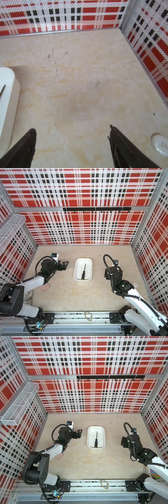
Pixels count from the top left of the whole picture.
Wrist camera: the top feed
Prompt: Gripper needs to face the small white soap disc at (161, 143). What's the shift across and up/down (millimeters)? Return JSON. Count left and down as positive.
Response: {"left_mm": -236, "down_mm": 155}

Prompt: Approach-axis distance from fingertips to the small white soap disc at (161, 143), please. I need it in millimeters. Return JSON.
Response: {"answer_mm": 87}

